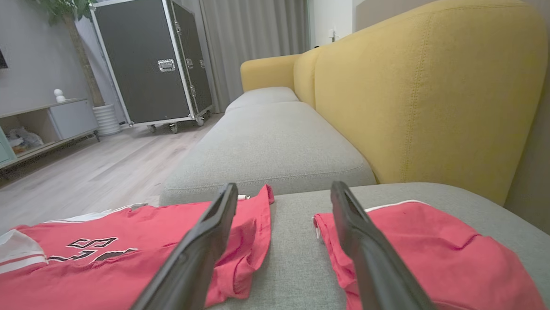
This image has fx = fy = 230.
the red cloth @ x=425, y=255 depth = 189 mm
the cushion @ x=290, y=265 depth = 235 mm
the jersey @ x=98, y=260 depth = 269 mm
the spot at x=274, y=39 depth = 3285 mm
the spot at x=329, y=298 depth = 195 mm
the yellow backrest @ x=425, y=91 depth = 446 mm
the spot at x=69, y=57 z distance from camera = 2747 mm
